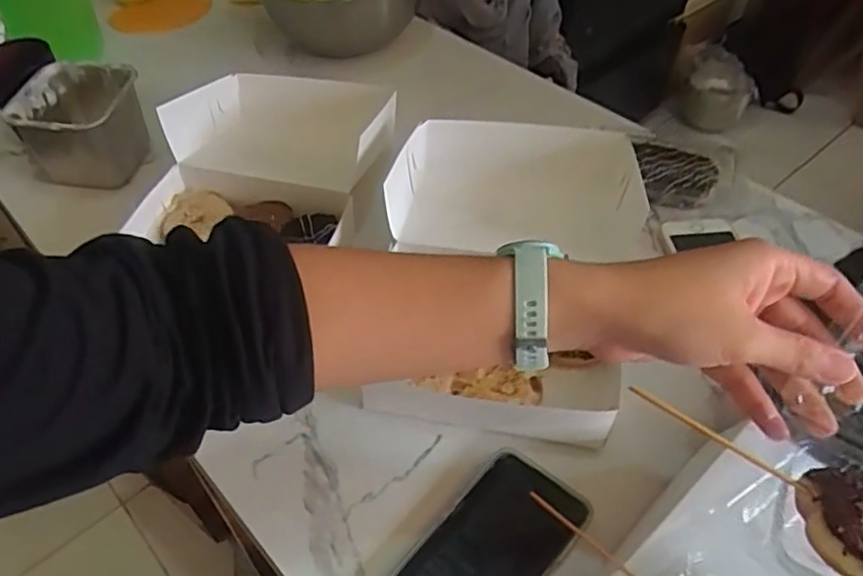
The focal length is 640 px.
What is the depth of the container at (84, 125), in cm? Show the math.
Endpoints: (4, 119), (145, 119)
Real size ≈ 15.9 cm
Apparent size = 145 − 4 = 141 px
Distance = focal length × real size ÷ apparent size = 640 × 15.9 ÷ 141 = 72.2 cm
